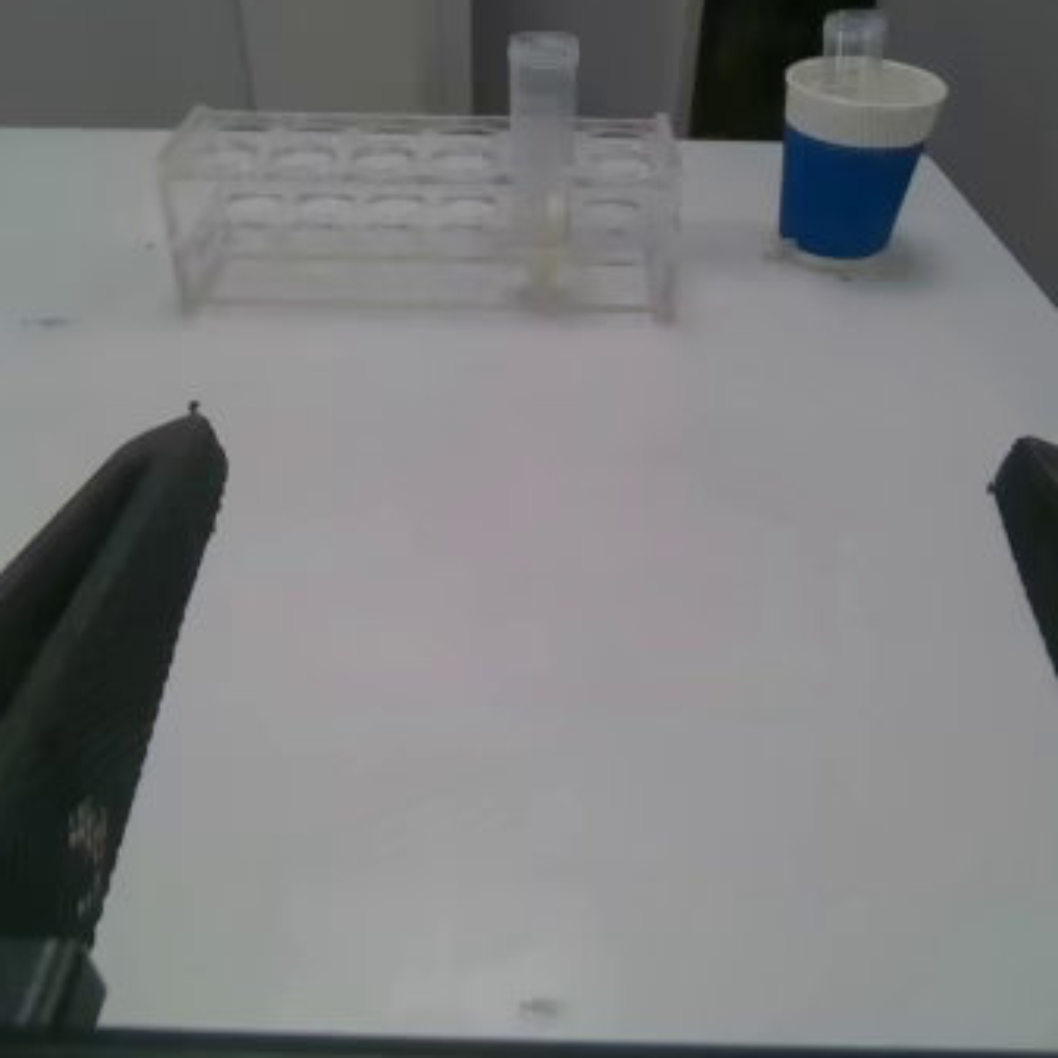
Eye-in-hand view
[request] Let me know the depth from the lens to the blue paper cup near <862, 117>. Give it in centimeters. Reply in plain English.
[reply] Looking through the camera, the blue paper cup near <862, 117> is about 48.1 cm away.
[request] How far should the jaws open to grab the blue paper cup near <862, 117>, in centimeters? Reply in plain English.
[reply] For the blue paper cup near <862, 117>, the width is 6.2 cm.
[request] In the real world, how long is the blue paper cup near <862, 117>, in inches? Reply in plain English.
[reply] End to end, the blue paper cup near <862, 117> spans about 3.8 in.
